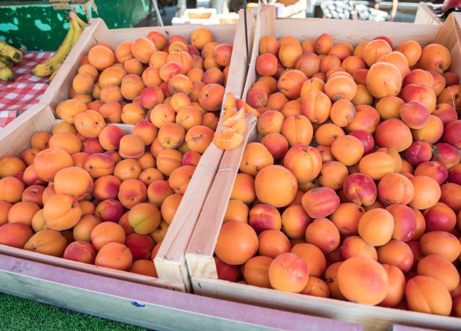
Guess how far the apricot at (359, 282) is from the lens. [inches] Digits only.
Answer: 15.4
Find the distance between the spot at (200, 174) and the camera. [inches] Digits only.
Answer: 19.2
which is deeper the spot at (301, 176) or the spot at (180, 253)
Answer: spot at (301, 176)
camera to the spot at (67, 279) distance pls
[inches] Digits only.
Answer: 17.1
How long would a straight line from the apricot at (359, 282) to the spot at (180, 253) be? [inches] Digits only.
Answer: 6.8
